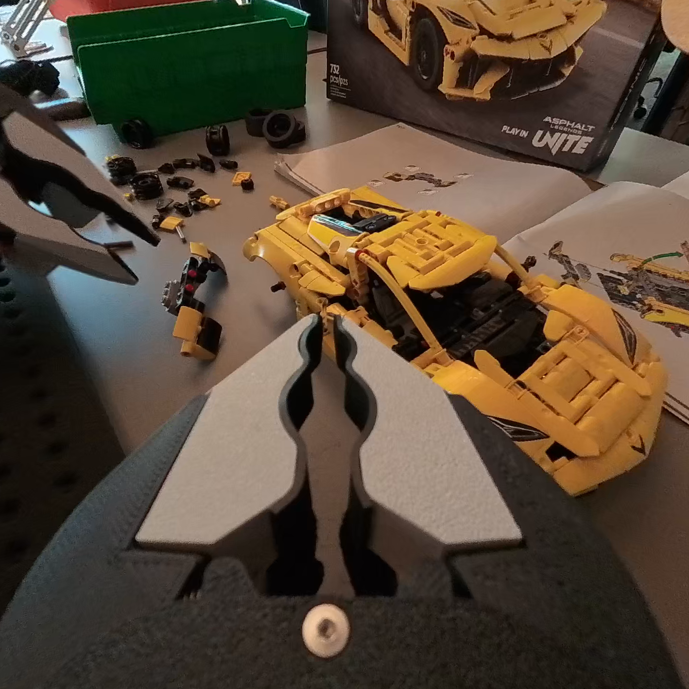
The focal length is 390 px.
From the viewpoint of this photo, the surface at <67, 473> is 18.2 cm away.
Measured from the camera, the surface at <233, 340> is 27.1 cm away.
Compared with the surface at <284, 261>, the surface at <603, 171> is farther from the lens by 17.3 cm.
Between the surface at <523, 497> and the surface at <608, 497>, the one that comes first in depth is the surface at <523, 497>.
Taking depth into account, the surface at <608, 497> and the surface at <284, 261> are 22.2 cm apart.
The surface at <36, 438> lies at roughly 19.4 cm from the camera.
